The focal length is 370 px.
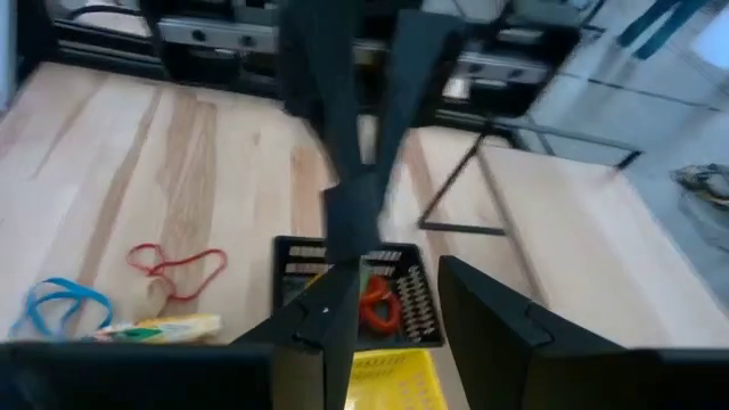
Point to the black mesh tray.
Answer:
[420,306]

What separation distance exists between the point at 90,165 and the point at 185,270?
171 millimetres

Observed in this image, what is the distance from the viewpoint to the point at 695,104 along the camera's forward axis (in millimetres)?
3804

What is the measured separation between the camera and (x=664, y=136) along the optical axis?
3.21 m

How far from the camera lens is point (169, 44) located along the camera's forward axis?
15.7 cm

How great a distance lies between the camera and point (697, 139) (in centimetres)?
336.0

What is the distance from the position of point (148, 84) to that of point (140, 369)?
1.909 feet

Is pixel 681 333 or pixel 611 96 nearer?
pixel 681 333

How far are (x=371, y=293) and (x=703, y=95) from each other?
5.29m

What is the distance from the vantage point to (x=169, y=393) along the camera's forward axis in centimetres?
3.6

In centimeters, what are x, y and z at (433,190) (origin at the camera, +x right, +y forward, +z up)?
(10.1, 54.7, 2.3)

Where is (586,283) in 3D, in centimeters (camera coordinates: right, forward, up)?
(18.4, 30.4, -6.4)

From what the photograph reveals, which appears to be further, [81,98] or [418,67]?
[81,98]

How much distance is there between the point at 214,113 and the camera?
1.681ft

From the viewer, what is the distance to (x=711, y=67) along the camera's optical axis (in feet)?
14.58

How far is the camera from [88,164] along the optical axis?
0.40 m

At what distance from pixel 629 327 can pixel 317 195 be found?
345 millimetres

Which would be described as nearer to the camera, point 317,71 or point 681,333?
point 317,71
